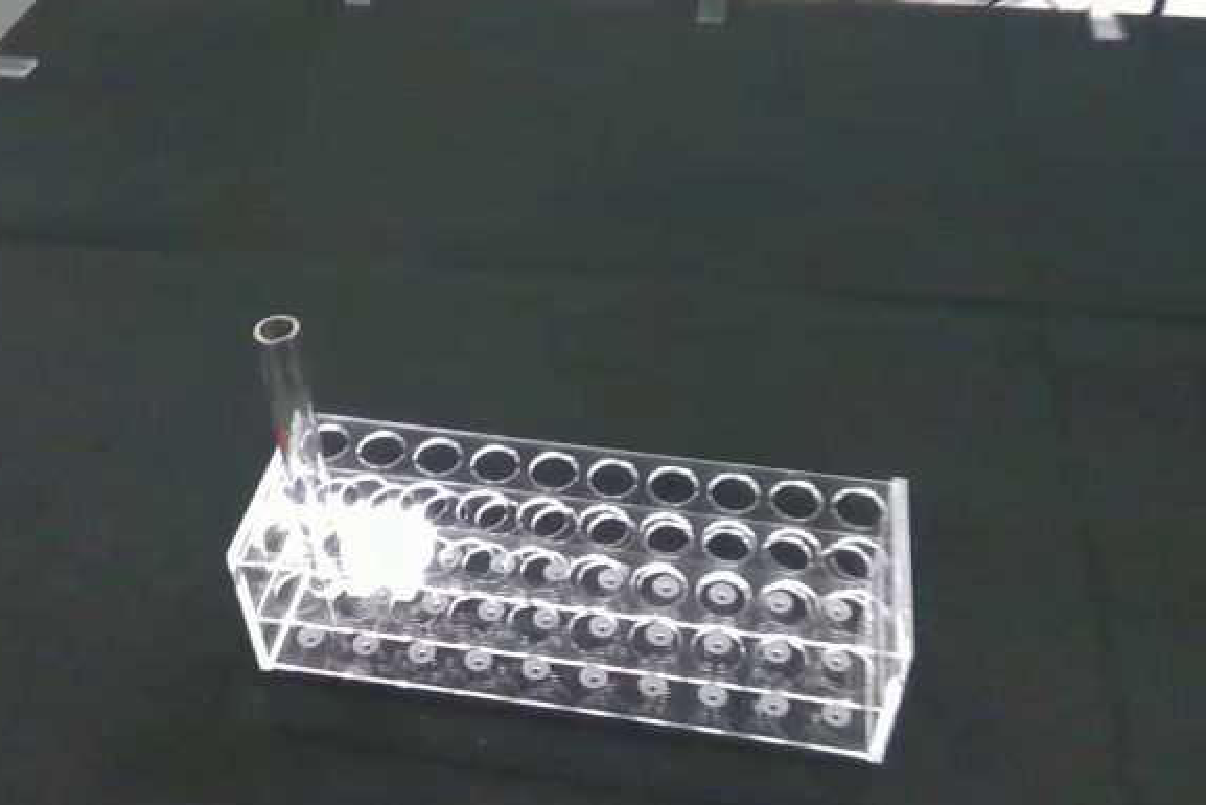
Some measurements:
What is the longest dimension of the rack?
I make the rack about 24.8cm.

Estimate the rack's real width, not how big it looks in the image.
Maybe 10.4cm.

What's the spatial distance between the test tube @ (285,400) and the rack @ (569,582)?
approx 13.8cm

